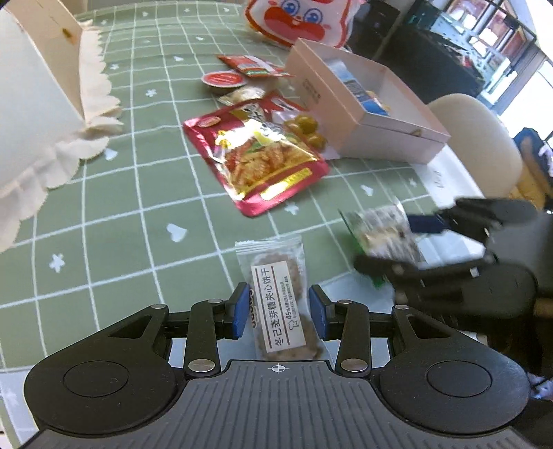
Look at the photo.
straight-line distance the surface at [368, 133] to the surface at [284, 44]:
31.8 centimetres.
more distant: the surface at [284, 44] or the surface at [190, 328]:
The surface at [284, 44].
the surface at [466, 60] or the surface at [368, 133] farther away:
The surface at [466, 60].
camera depth of the surface at [373, 293]:
21.2 centimetres.
range delta the surface at [298, 147] minus the surface at [123, 253]:
7.7 centimetres.
d(the surface at [466, 60], the surface at [190, 328]):
242.3 centimetres.
